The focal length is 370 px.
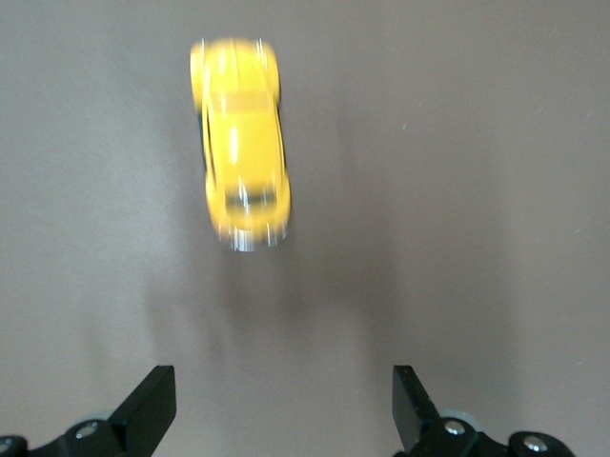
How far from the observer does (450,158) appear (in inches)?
9.67

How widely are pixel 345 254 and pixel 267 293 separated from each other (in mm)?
54

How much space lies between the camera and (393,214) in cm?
23.9

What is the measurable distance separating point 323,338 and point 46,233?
16.8cm

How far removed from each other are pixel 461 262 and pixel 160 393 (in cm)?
20.0

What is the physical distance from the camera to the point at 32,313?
0.20m

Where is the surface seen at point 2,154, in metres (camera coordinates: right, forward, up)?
(-0.159, 0.190, 0.041)

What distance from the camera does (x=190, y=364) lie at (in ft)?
0.71

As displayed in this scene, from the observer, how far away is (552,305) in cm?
26.8

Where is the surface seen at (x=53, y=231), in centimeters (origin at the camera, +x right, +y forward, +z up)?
(-13.7, 19.7, 0.0)

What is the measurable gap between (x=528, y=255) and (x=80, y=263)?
0.29 meters

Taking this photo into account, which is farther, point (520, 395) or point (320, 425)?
point (520, 395)

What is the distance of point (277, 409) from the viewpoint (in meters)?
0.23

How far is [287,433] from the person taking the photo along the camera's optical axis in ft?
0.75

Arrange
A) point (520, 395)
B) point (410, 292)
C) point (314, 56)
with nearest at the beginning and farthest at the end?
point (314, 56) < point (410, 292) < point (520, 395)

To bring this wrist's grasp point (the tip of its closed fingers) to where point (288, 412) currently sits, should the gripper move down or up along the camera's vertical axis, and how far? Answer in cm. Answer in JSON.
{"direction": "down", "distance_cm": 5.0}

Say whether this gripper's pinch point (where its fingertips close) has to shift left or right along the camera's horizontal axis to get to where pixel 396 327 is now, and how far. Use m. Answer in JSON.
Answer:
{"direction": "right", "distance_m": 0.068}

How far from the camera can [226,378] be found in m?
0.22

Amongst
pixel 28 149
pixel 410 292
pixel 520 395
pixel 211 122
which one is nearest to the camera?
pixel 211 122

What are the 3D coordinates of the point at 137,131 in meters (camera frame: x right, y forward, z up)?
(-0.094, 0.204, 0.056)

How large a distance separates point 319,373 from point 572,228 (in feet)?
0.69

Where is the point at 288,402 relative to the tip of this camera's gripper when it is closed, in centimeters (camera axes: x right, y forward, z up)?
(-0.2, 6.5, -4.3)

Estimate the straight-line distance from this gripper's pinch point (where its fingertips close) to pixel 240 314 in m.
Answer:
0.07

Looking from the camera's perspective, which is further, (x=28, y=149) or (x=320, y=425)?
(x=320, y=425)

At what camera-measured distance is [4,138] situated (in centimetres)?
19.0

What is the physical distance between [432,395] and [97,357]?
21.1 centimetres

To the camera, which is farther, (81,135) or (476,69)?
(476,69)
